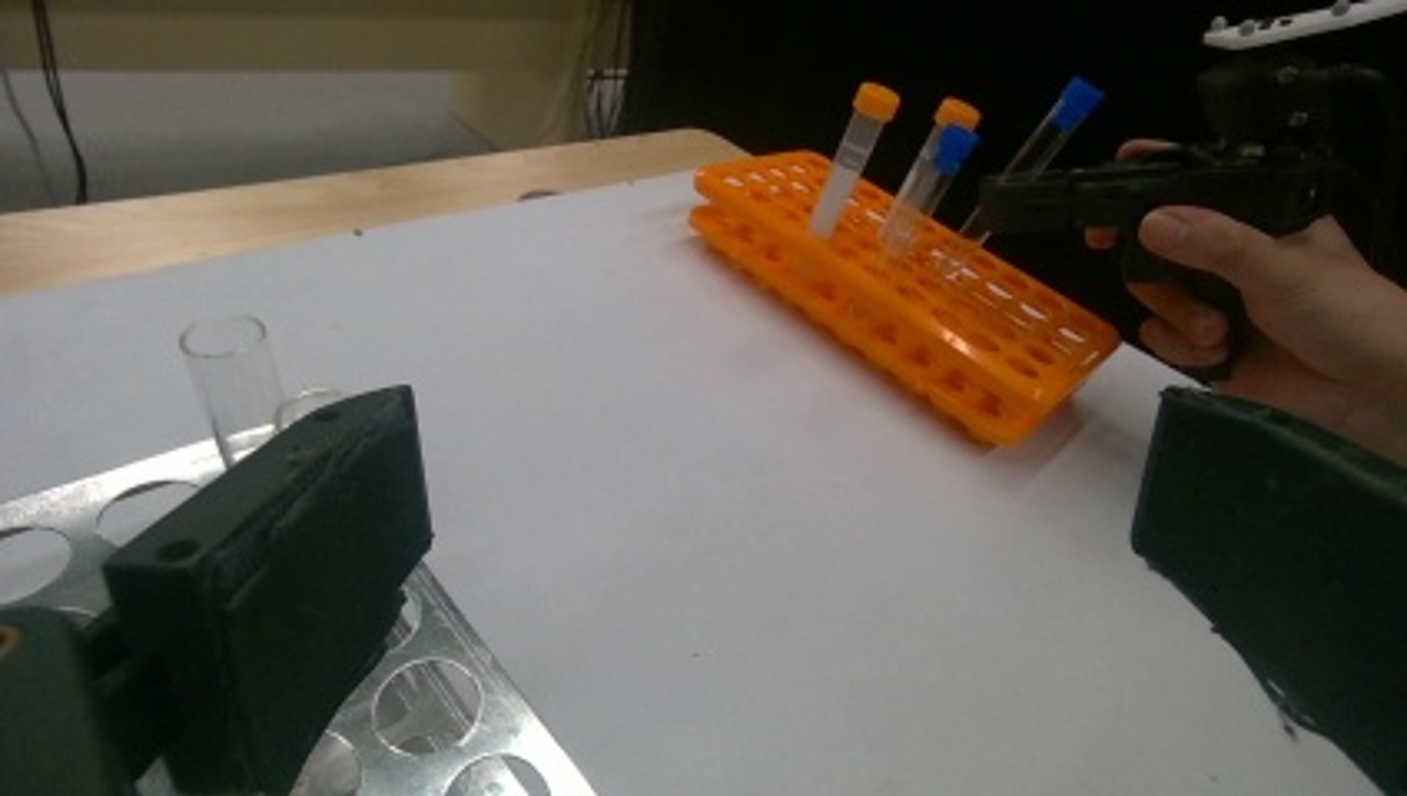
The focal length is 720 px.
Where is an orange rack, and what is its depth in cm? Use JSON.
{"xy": [983, 339], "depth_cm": 36.6}
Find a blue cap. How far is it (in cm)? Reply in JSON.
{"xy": [1083, 97], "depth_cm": 33.1}
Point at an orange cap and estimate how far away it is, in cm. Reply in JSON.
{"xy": [877, 101], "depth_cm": 35.5}
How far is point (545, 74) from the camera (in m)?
1.730
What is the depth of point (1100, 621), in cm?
29.8
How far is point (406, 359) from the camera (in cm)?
31.3
